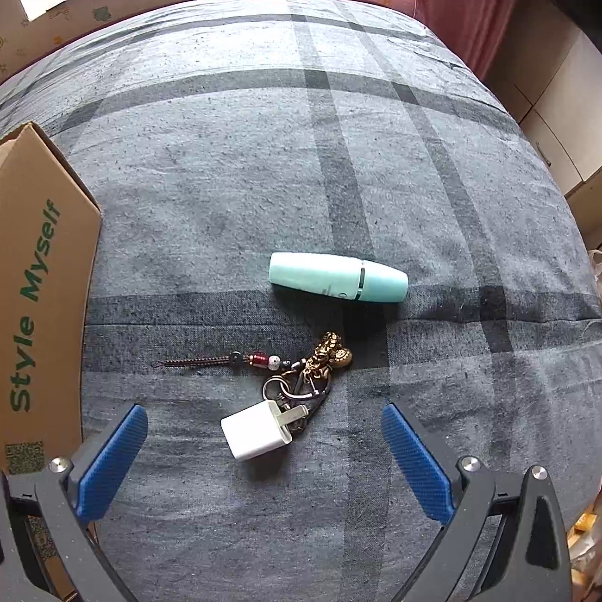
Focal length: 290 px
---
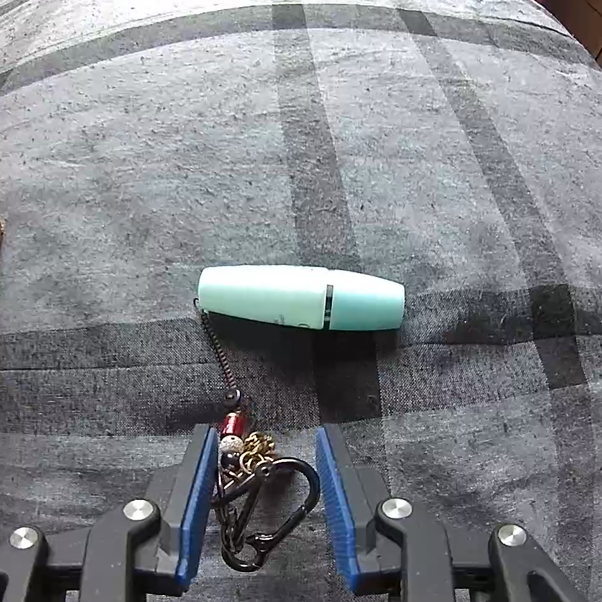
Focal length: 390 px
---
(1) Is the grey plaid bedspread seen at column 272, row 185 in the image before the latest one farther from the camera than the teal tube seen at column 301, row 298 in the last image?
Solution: Yes.
